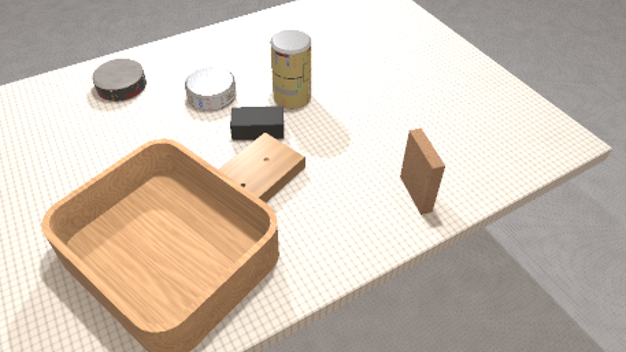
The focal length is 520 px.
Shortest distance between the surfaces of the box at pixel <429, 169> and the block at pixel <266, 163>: 14.4 centimeters
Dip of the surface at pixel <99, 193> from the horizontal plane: 90 deg
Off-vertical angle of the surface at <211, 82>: 90 deg
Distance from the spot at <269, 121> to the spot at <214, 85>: 12.9 centimeters
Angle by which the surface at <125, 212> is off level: 0 deg
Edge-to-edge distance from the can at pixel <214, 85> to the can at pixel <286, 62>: 6.4 centimeters
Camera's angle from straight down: 41 deg
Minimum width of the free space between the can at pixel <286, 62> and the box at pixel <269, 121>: 2.6 centimeters
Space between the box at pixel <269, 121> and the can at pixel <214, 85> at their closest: 3.6 centimeters
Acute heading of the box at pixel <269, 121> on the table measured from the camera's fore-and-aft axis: 86 deg
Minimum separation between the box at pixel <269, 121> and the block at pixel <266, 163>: 0.7 centimeters
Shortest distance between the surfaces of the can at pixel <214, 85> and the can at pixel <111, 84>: 7.8 centimeters
